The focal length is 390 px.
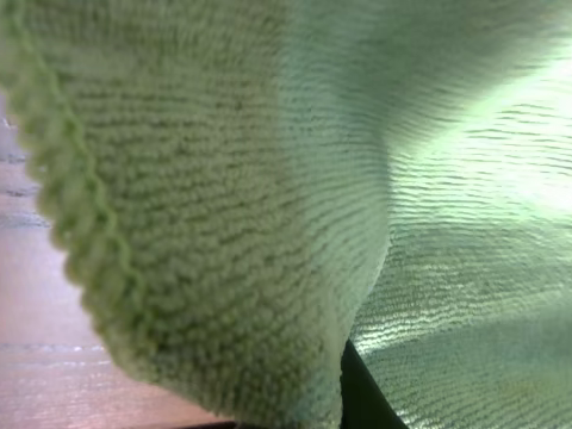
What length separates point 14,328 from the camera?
0.126 m

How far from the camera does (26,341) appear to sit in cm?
13.4

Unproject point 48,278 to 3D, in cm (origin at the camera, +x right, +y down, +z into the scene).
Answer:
(-6.5, 1.8, 11.0)

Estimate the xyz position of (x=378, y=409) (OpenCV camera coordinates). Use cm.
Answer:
(1.5, 3.1, 6.0)

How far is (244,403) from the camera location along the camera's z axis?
6.6 centimetres

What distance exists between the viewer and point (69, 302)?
0.121m

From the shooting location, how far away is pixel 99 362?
15.7 centimetres

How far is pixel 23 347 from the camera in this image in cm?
13.6

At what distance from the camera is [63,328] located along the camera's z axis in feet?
0.433

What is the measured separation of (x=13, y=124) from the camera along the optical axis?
74mm

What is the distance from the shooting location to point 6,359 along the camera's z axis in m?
0.140
